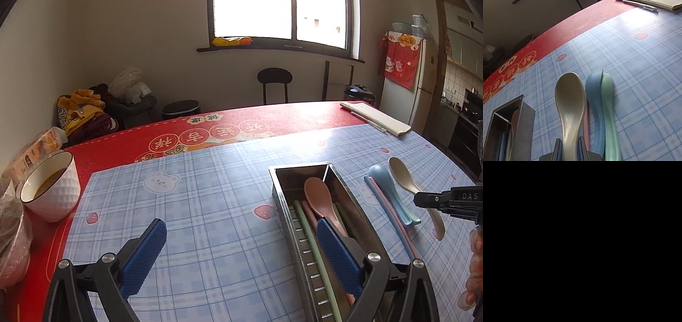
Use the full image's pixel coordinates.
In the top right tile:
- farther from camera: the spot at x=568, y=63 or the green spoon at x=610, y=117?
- The spot at x=568, y=63
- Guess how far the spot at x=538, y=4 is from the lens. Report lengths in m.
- 1.043 m
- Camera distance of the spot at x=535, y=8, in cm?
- 105.2 cm
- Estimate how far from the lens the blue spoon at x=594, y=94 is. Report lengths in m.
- 0.189 m
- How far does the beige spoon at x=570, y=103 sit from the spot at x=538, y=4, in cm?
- 117.3 cm
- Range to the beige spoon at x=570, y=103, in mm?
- 144 mm
